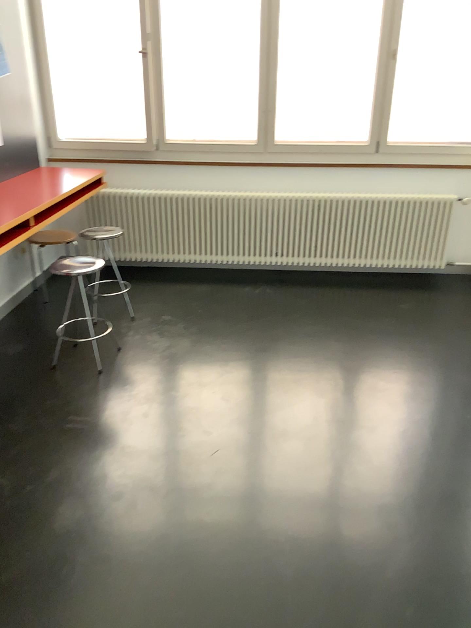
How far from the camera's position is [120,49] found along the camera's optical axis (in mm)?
4129

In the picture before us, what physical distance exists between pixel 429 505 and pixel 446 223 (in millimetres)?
2738

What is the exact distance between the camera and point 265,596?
5.53 ft

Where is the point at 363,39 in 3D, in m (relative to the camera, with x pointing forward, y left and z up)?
(4.02, -0.99, 2.06)

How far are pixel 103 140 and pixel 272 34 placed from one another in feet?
5.22

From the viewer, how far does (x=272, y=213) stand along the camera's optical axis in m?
4.28

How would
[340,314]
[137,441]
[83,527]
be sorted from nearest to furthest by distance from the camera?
1. [83,527]
2. [137,441]
3. [340,314]

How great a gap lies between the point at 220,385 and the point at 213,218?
6.19ft

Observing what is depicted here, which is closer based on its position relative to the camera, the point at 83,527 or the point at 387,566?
the point at 387,566

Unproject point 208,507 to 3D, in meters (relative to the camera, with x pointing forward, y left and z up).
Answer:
(2.03, 0.10, -0.78)

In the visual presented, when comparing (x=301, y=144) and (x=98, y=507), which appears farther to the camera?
(x=301, y=144)

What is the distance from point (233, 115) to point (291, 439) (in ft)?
9.37

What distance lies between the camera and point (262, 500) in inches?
81.7

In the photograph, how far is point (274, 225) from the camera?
4.34 meters

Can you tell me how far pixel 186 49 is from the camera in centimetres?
407

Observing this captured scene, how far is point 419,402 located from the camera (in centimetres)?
272

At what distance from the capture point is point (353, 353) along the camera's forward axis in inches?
125

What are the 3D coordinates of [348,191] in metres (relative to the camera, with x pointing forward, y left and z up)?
(4.21, -0.92, 0.93)

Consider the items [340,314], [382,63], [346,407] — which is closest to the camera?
[346,407]

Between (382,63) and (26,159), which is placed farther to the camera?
(382,63)

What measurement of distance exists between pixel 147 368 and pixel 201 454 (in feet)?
2.73

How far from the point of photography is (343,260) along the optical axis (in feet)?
14.4

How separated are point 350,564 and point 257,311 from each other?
7.01 feet
